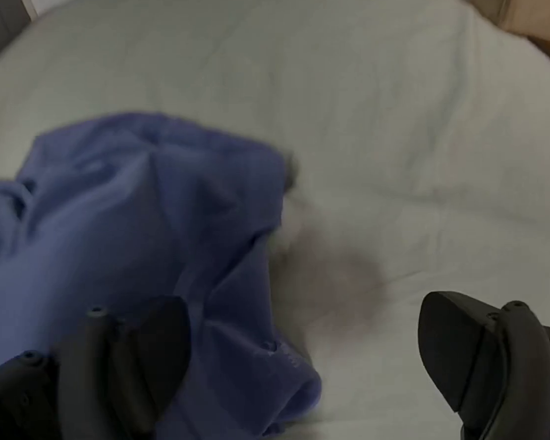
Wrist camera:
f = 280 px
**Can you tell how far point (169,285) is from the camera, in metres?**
0.109

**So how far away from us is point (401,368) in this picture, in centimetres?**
12.6

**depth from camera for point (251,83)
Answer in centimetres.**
22.9

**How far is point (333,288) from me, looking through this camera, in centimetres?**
15.0

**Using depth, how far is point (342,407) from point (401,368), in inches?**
1.4

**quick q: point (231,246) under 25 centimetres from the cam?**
Yes.

